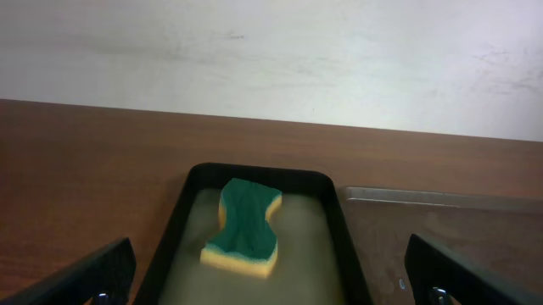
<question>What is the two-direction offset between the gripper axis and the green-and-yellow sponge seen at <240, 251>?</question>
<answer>Approximately 3.0 cm to the left and 12.6 cm down.</answer>
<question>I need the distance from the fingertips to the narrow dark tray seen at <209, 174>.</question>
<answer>About 28.7 cm from the narrow dark tray seen at <209, 174>.</answer>
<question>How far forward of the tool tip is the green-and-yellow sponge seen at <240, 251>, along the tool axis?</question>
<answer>About 12.2 cm.</answer>
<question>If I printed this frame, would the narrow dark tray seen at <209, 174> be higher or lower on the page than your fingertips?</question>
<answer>In the frame, the narrow dark tray seen at <209, 174> appears higher than the fingertips.</answer>
